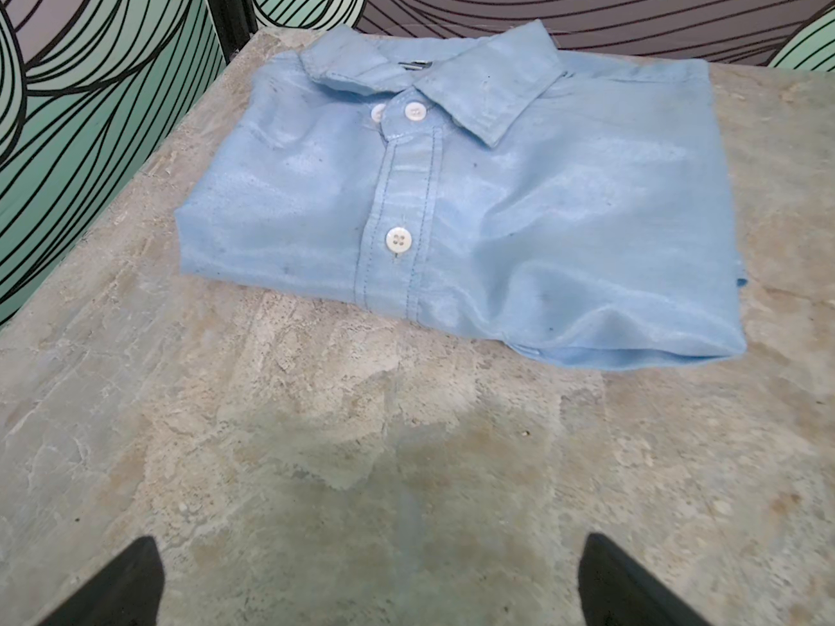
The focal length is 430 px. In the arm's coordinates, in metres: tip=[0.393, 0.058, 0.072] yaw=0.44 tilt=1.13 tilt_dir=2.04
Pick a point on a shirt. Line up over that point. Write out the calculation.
Shirt: pixel (487, 188)
Where the gripper would land: (379, 591)
Error right in the image ≈ 0.058 m
Error up in the image ≈ 0.149 m
Image right, in the arm's axes = (cos(yaw), sin(yaw)) = (cos(0.44), sin(0.44)) = (0.905, 0.426)
Image up, in the arm's axes = (-sin(yaw), cos(yaw)) = (-0.426, 0.905)
Move = error right × image right + error up × image up = 0.058 × (0.905, 0.426) + 0.149 × (-0.426, 0.905) = (-0.011, 0.160) m
Goal = tip + move = (0.393, 0.058) + (-0.011, 0.160) = (0.382, 0.218) m
Length of the move = √((-0.011)² + 0.160²) = 0.160 m
Lined up before the move (within 0.02 m)? 0.160 ≥ 0.02, so no
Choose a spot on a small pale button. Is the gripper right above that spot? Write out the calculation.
Small pale button: pixel (397, 236)
Where the gripper would land: (379, 591)
Error right in the image ≈ 0.014 m
Error up in the image ≈ 0.125 m
Image right, in the arm's axes = (cos(yaw), sin(yaw)) = (cos(0.44), sin(0.44)) = (0.905, 0.426)
Image up, in the arm's axes = (-sin(yaw), cos(yaw)) = (-0.426, 0.905)
Move = error right × image right + error up × image up = 0.014 × (0.905, 0.426) + 0.125 × (-0.426, 0.905) = (-0.041, 0.119) m
Goal = tip + move = (0.393, 0.058) + (-0.041, 0.119) = (0.352, 0.177) m
Length of the move = √((-0.041)² + 0.119²) = 0.126 m
Lined up (within 0.02 m)? 0.126 ≥ 0.02, so no
